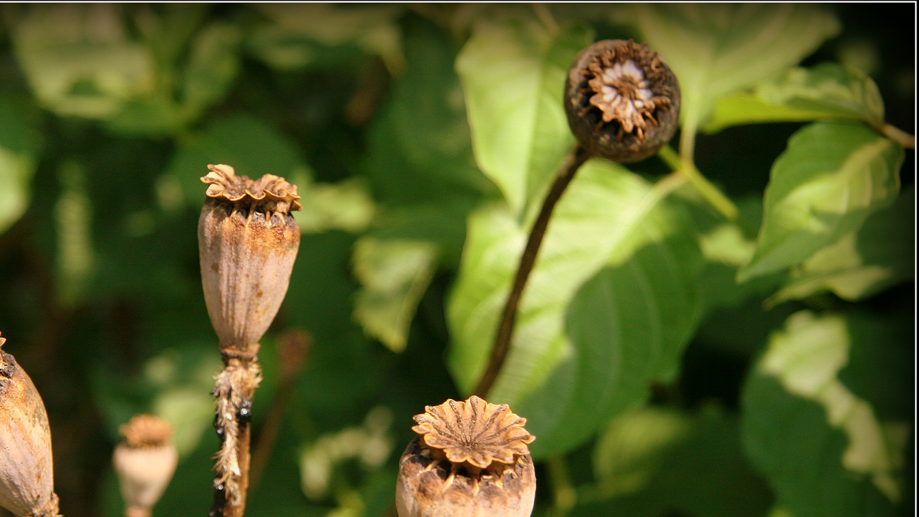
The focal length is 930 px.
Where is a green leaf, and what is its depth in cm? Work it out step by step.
Location: (549, 276)
Endpoints: (454, 375), (636, 175)
Size in the image = √((636 − 454)² + (375 − 175)²) = 270 px
True size ≈ 6.9 cm
Depth = focal length × true size ÷ size in the image = 930 × 6.9 ÷ 270 = 23.8 cm
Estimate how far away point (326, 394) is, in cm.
33.7
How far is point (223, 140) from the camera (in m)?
0.311
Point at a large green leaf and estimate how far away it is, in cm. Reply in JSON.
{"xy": [827, 447], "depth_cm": 24.3}
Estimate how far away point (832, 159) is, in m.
0.208
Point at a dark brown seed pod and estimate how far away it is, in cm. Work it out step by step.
Location: (247, 254)
Endpoints: (240, 355), (249, 180)
Size in the image = √((249 − 240)² + (355 − 180)²) = 175 px
True size ≈ 2.8 cm
Depth = focal length × true size ÷ size in the image = 930 × 2.8 ÷ 175 = 14.9 cm
